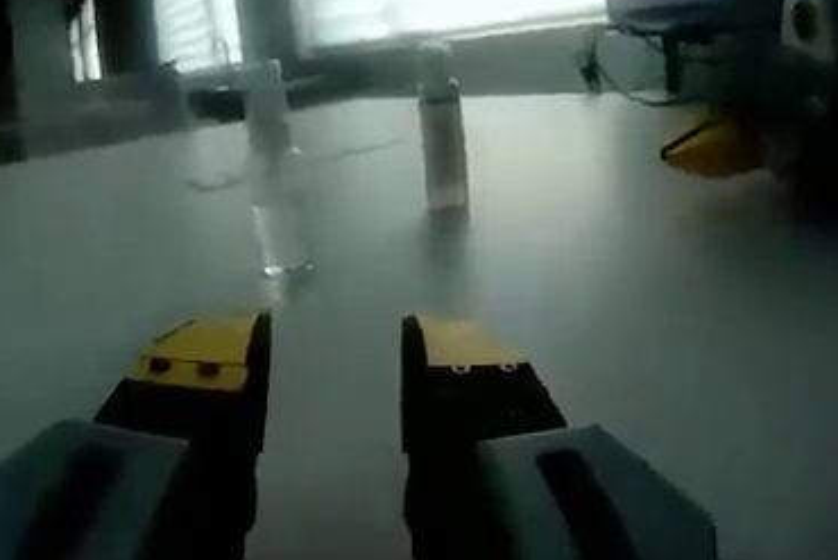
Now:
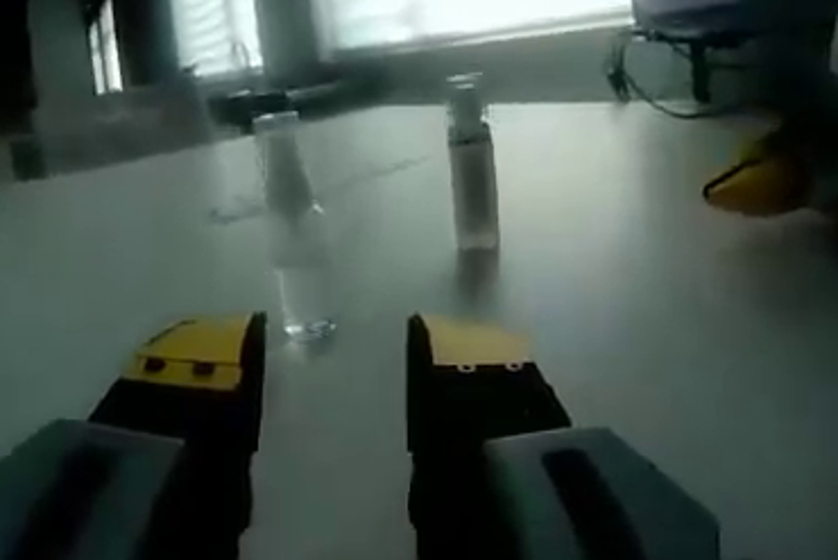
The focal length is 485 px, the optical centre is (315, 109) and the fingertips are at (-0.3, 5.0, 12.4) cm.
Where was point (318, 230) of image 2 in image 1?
[296, 172]
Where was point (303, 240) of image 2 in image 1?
[282, 179]
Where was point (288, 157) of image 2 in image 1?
[270, 106]
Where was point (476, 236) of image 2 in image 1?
[446, 192]
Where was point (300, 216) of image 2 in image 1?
[279, 155]
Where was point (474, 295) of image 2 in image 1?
[444, 248]
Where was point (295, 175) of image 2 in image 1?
[276, 122]
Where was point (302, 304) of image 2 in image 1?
[281, 244]
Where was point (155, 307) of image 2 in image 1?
[140, 284]
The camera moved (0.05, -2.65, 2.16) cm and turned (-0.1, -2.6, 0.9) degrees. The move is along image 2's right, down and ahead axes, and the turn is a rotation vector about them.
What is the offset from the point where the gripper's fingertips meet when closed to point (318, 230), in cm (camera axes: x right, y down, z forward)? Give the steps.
Same point in image 1: (296, 172)
Lens distortion: small
With the camera's turn undone = (296, 172) rotated by (0.1, 2.6, -0.9) degrees = (319, 171)
Parallax in y = 171 - 230 = -59 px
Pixels from centre = 171 - 109 = 62 px
Depth = (focal length × move down - pixels from centre × move ahead) / parallax = (485 × (-2.65) - 62 × 2.16) / (-59) = (-1285.25 - 133.92) / (-59) = -1419.17 / (-59) = 24.1 cm
Right of the camera = (x - centre x) × depth / focal length = (318 - 315) × 24.1 / 485 = 0.1 cm
Down from the camera = (y - centre y) × depth / focal length = (230 - 109) × 24.1 / 485 = 6.0 cm
From the fingertips = (right, down, depth) - fingertips = (0.1, 6.0, 24.1) - (-0.3, 5.0, 12.4) = (0.4, 1.0, 11.7) cm
Would the fingertips close on that exact spot? no
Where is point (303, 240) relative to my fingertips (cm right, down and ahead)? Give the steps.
Same point in image 1: (282, 179)
Lens distortion: small
With the camera's turn undone = (282, 179) rotated by (0.1, 2.6, -0.9) degrees = (305, 178)
Parallax in y = 178 - 240 = -62 px
Pixels from centre = 178 - 109 = 69 px
Depth = (focal length × move down - pixels from centre × move ahead) / parallax = (485 × (-2.65) - 69 × 2.16) / (-62) = (-1285.25 - 149.04) / (-62) = -1434.29 / (-62) = 23.1 cm
Right of the camera ≈ -0.6 cm
Down from the camera ≈ 6.5 cm
From the fingertips = (right, down, depth) - fingertips = (-0.6, 6.5, 23.1) - (-0.3, 5.0, 12.4) = (-0.3, 1.5, 10.7) cm
Would the fingertips close on that exact spot? no
